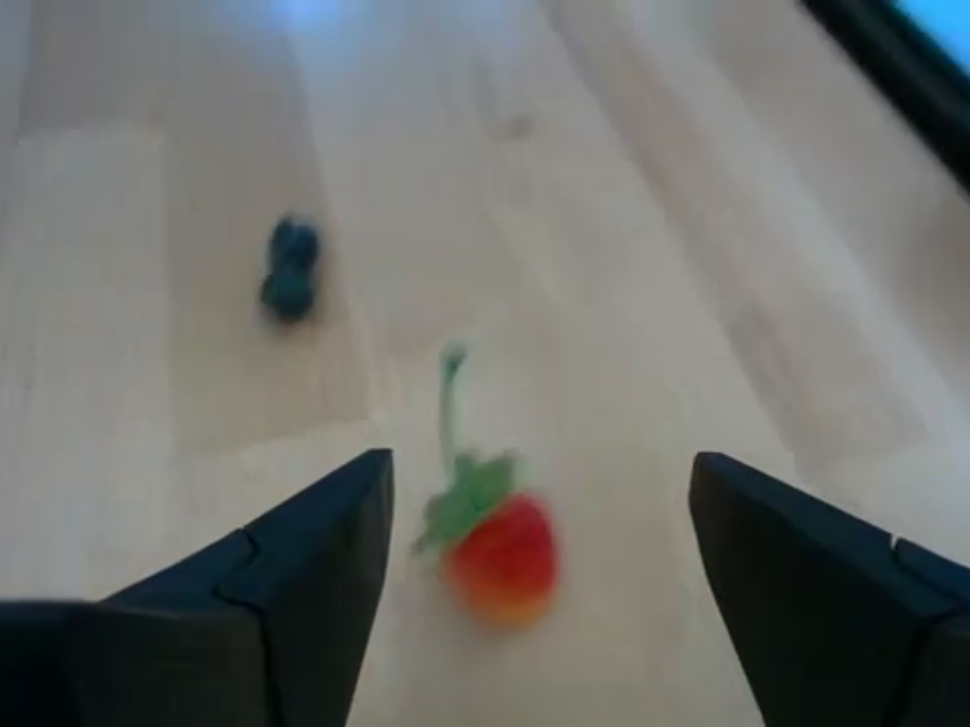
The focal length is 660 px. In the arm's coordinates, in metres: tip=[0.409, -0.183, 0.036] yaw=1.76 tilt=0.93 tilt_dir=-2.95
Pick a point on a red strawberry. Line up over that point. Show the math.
Red strawberry: pixel (502, 560)
Going straight down, the gripper lands at: (525, 550)
Offset right in the image: about -0.005 m
Offset up in the image: about -0.002 m
Image right, in the arm's axes = (cos(yaw), sin(yaw)) = (cos(1.76), sin(1.76)) = (-0.188, 0.982)
Image up, in the arm's axes = (-sin(yaw), cos(yaw)) = (-0.982, -0.188)
Move = offset right * image right + offset up * image up = -0.005 * (-0.188, 0.982) + (-0.002) * (-0.982, -0.188) = (0.003, -0.005) m
New position = tip + move = (0.409, -0.183) + (0.003, -0.005) = (0.412, -0.188) m
Distance to move = sqrt(0.003^2 + (-0.005)^2) = 0.006 m
Lined up already (within 0.02 m)? 0.006 < 0.02, so yes
